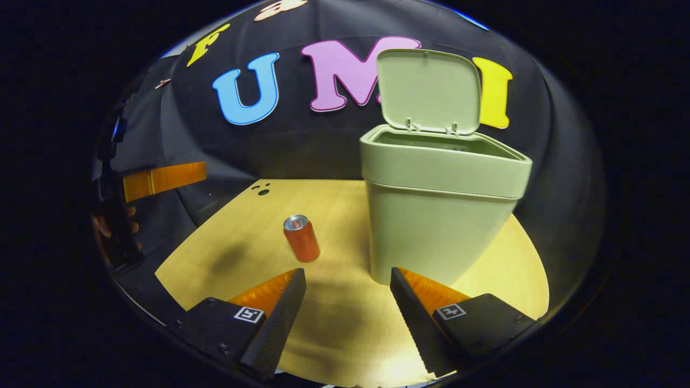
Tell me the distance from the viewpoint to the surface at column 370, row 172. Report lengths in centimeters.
approximately 17.1 centimeters
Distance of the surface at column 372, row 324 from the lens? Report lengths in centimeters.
approximately 22.2 centimeters
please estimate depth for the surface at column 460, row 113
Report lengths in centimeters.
approximately 22.9 centimeters
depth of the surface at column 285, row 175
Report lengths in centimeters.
approximately 76.5 centimeters
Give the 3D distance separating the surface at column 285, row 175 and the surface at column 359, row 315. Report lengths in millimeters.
approximately 704 millimeters
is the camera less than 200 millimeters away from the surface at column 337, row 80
no
